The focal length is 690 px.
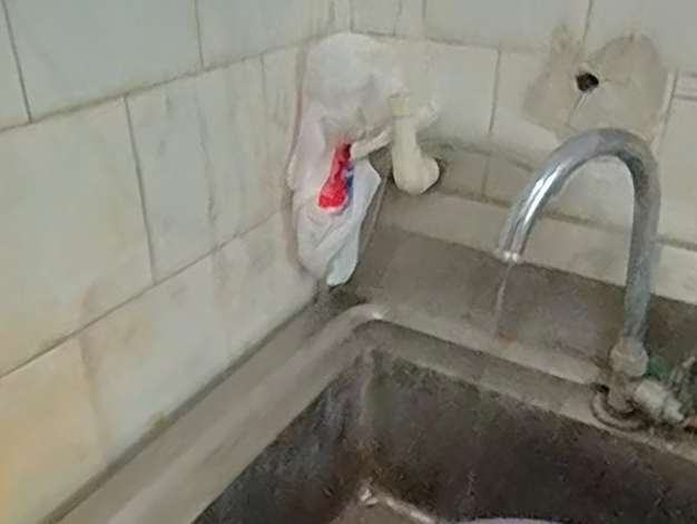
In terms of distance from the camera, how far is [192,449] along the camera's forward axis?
547mm

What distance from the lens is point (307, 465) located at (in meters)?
0.64

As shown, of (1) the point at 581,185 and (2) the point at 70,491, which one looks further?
(1) the point at 581,185

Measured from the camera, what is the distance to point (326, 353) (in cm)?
66.1

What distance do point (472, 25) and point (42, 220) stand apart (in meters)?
0.40

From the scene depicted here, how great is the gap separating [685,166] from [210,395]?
0.45 metres

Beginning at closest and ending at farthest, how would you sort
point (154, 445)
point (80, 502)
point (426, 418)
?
point (80, 502) < point (154, 445) < point (426, 418)

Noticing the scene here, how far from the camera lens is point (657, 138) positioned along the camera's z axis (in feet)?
1.90

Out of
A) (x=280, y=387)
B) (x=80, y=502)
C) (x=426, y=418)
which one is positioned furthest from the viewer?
(x=426, y=418)

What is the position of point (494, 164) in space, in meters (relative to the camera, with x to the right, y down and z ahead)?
(0.139, -0.093, 0.657)

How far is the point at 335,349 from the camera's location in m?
0.67

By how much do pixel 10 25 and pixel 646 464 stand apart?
1.832 feet

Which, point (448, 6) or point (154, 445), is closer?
point (154, 445)

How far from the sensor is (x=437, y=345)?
2.275ft

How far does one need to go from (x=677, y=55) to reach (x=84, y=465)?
55.2 cm

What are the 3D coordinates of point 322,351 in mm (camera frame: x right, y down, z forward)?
(-25, 86, 662)

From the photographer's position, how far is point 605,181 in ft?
1.97

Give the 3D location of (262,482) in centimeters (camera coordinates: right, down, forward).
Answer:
(-7.2, 18.3, 57.3)

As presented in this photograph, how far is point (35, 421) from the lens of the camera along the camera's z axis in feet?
1.52

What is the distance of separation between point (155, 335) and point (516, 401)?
0.32m

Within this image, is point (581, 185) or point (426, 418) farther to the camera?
point (426, 418)

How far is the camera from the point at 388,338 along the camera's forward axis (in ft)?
2.28

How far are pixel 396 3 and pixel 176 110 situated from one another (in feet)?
0.85
